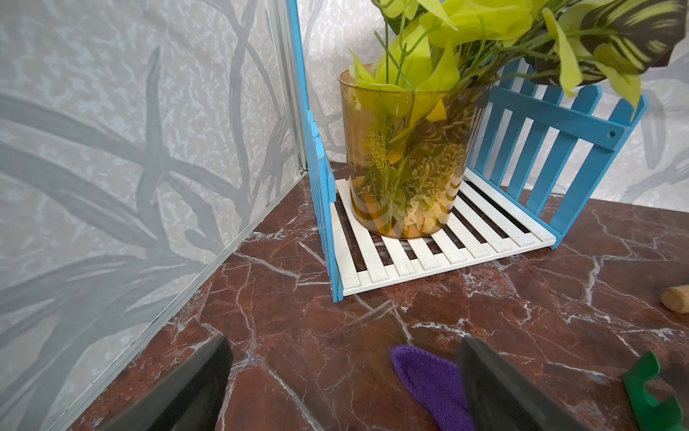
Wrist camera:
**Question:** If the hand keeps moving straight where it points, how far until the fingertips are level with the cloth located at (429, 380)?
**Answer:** 5.6 centimeters

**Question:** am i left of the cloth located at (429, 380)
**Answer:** Yes

